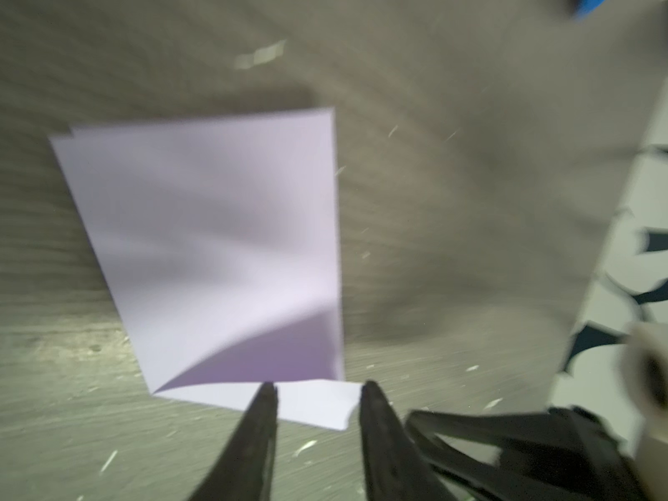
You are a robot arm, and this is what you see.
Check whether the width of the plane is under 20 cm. yes
